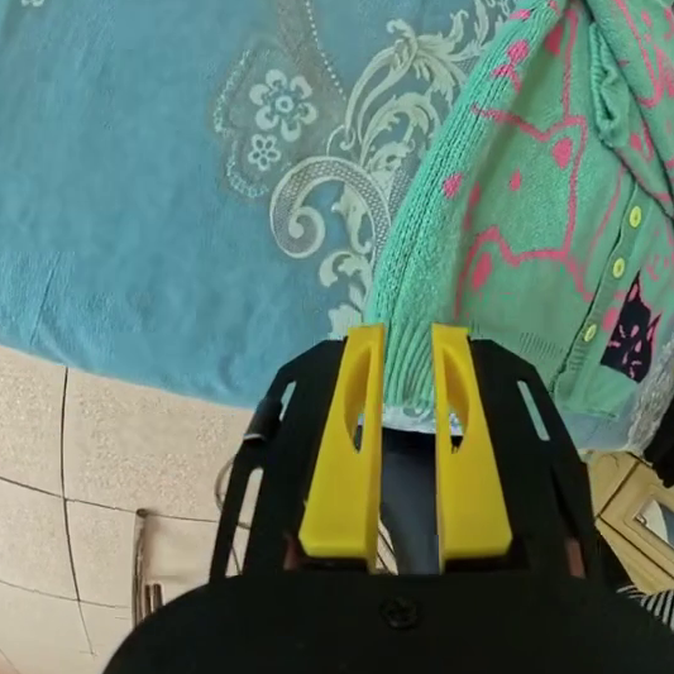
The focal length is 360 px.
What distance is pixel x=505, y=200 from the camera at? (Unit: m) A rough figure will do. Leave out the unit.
0.28
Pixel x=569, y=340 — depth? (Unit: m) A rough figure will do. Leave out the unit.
0.39
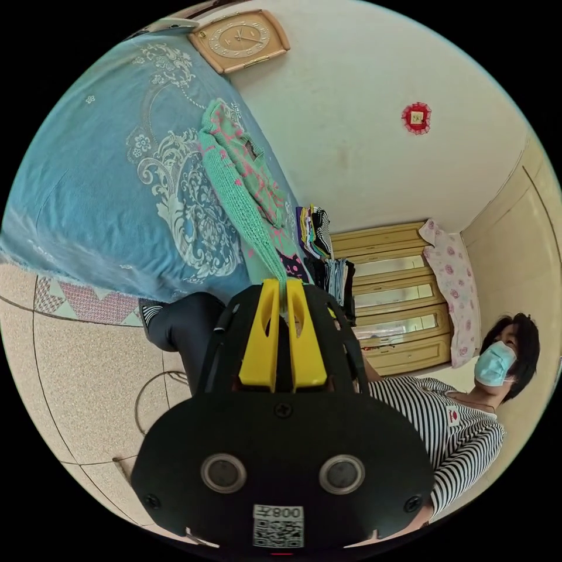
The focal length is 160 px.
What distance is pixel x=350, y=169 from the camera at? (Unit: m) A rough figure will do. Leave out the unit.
1.23
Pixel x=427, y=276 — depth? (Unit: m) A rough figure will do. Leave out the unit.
1.75
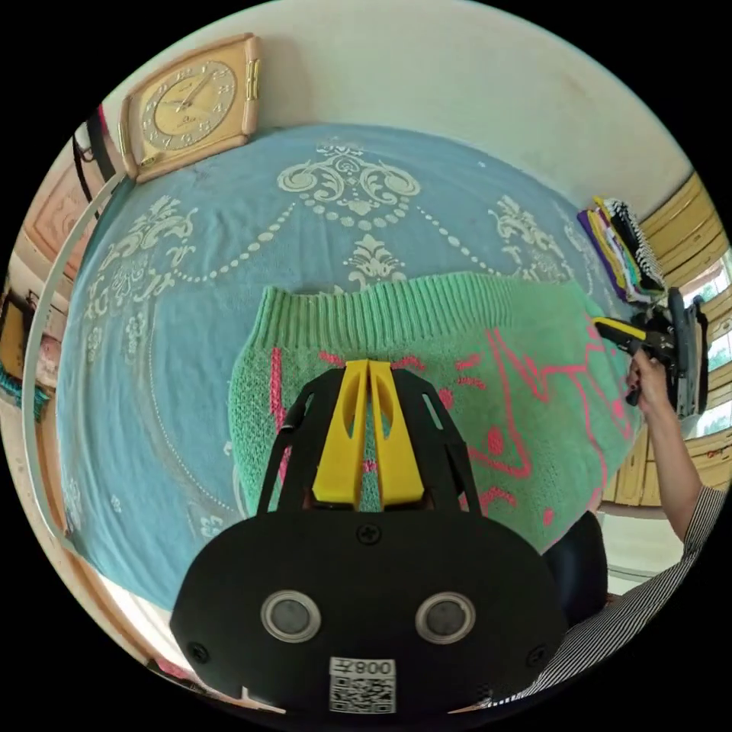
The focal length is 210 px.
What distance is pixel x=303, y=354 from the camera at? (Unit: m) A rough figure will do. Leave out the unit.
0.19
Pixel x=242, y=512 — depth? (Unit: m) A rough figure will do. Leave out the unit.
0.19
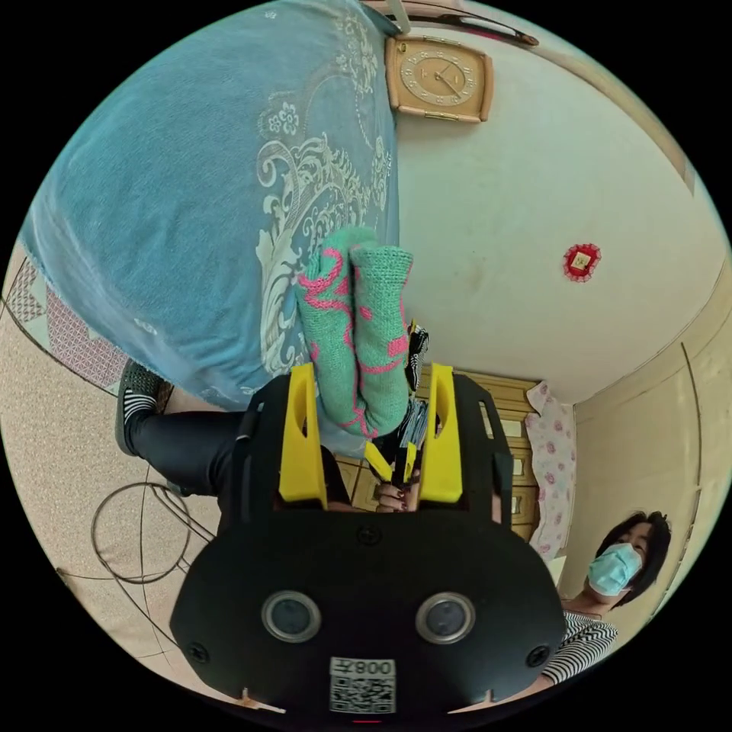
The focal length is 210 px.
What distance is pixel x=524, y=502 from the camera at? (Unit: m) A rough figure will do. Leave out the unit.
1.66
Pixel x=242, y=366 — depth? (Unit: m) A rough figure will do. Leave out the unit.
0.21
